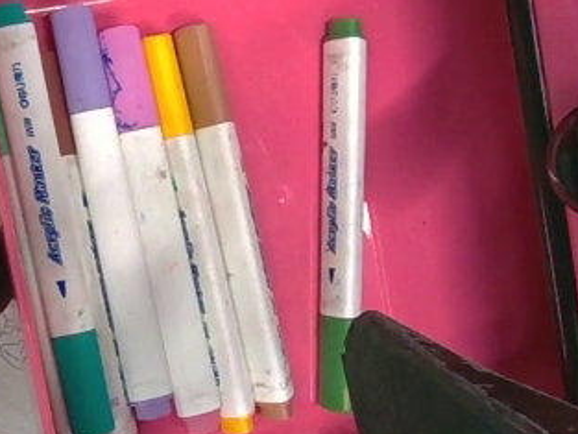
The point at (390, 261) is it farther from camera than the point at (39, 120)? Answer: yes
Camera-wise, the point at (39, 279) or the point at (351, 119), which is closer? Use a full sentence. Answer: When the point at (39, 279) and the point at (351, 119) are compared by distance to the camera, the closer is the point at (39, 279).
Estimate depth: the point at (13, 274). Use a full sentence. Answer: Looking through the camera, the point at (13, 274) is about 18.8 cm away.
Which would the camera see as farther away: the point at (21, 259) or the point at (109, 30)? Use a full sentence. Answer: Of the two, the point at (21, 259) and the point at (109, 30), the farther is the point at (109, 30).
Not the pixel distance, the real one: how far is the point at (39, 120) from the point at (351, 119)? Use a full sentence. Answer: The point at (39, 120) and the point at (351, 119) are 9.6 cm apart.
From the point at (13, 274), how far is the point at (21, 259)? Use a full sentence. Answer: The estimated distance from the point at (21, 259) to the point at (13, 274) is 0.4 cm.
